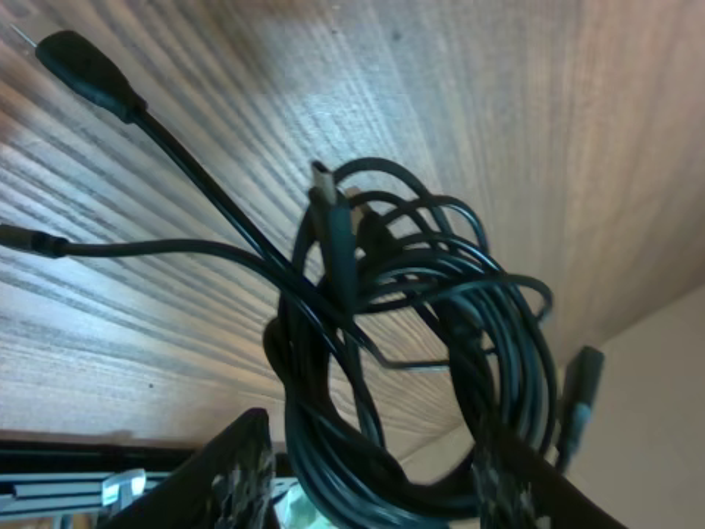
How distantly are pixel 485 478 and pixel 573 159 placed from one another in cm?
24.4

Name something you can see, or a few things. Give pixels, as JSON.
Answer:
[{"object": "cables", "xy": [409, 337]}]

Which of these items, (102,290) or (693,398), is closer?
(102,290)

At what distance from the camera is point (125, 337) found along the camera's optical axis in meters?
0.235

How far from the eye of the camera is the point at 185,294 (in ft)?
0.745

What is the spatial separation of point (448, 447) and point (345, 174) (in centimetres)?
79.8

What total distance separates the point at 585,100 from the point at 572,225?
142 millimetres

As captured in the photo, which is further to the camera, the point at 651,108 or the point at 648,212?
the point at 648,212

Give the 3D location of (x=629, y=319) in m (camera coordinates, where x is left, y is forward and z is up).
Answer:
(-0.465, 0.769, -0.092)

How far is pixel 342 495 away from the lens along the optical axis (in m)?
0.116

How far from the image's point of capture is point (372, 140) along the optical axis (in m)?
0.197

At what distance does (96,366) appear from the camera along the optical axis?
0.244m

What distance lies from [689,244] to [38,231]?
64.4 centimetres

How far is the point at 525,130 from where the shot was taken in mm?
234

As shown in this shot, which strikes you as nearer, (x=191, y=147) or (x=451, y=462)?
(x=191, y=147)

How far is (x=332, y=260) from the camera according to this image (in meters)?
0.114

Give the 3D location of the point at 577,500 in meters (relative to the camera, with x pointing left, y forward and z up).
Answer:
(-0.029, 0.059, -0.031)

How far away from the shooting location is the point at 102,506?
0.336 metres
